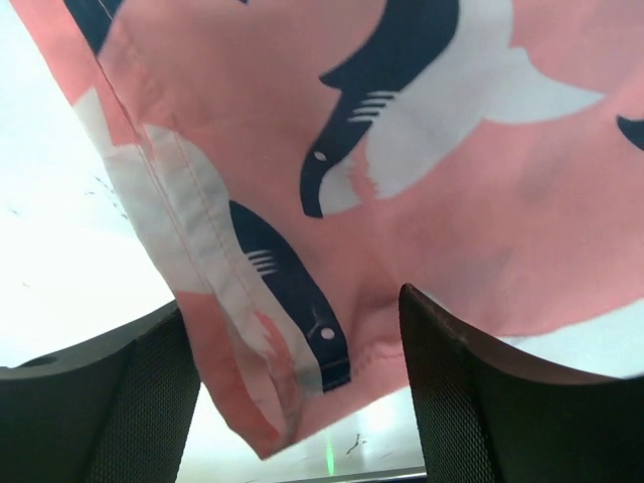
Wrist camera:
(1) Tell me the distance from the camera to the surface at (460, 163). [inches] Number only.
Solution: 5.4
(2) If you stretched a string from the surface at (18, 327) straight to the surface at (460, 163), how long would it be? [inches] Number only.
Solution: 8.7
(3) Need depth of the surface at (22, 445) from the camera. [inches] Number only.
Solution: 2.2
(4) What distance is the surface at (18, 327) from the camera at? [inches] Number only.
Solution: 7.8
